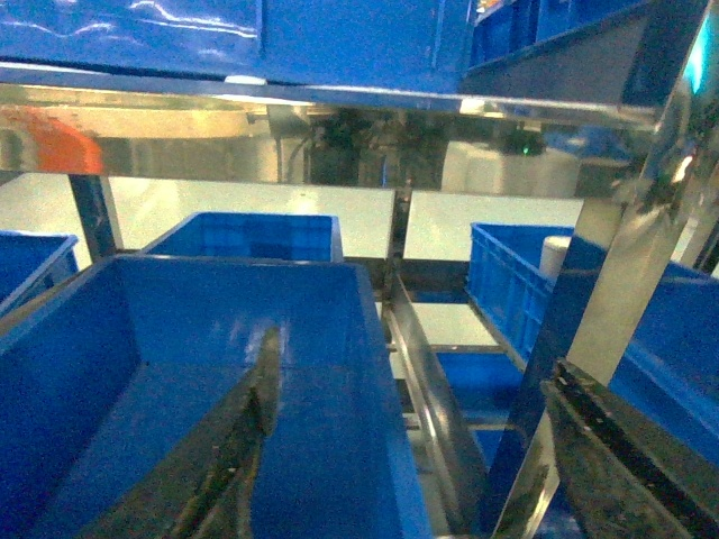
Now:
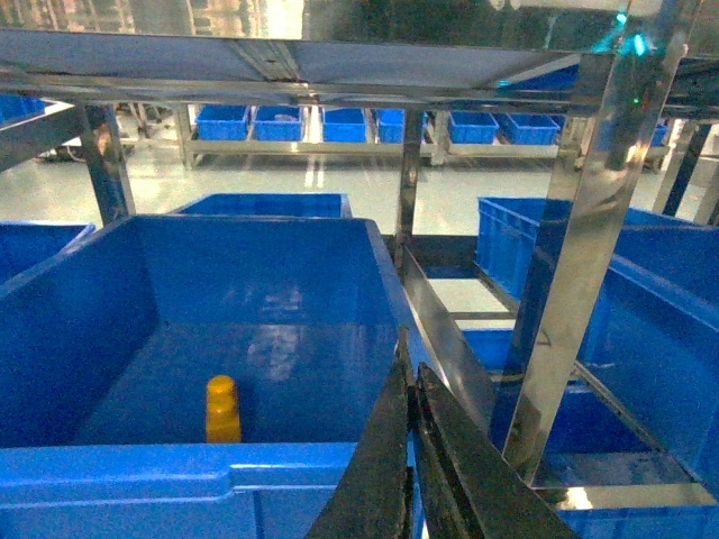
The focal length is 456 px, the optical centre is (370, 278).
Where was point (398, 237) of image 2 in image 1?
[389, 261]
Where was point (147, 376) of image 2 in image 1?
[126, 430]
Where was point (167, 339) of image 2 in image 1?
[148, 384]
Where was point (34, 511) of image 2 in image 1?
out of view
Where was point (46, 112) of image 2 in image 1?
hidden
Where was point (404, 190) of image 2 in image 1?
[397, 216]
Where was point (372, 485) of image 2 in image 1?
on the gripper
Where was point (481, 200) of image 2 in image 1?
[473, 227]
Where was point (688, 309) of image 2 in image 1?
[683, 396]
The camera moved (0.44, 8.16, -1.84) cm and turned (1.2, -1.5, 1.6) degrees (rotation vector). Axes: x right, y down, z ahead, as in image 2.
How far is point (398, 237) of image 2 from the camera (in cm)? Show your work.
Same point in image 1: (389, 261)
Lens distortion: small
With the camera's turn undone = (389, 261) rotated by (-1.2, 1.5, -1.6) degrees = (401, 270)
Parallax in y = 270 - 237 = 33 px
Pixels from centre = 270 - 278 = -8 px
Depth = (focal length * move down - pixels from centre * move ahead) / parallax = (456 * 8.16 - (-8) * (-1.84)) / 33 = (3720.96 - 14.72) / 33 = 3706.24 / 33 = 112.3 cm
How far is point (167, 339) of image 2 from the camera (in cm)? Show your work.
Same point in image 1: (148, 384)
Lens distortion: small
With the camera's turn undone = (148, 384) rotated by (-1.2, 1.5, -1.6) degrees = (165, 399)
Parallax in y = 399 - 339 = 60 px
Pixels from centre = 399 - 278 = 121 px
Depth = (focal length * move down - pixels from centre * move ahead) / parallax = (456 * 8.16 - 121 * (-1.84)) / 60 = (3720.96 - (-222.64)) / 60 = 3943.6 / 60 = 65.7 cm
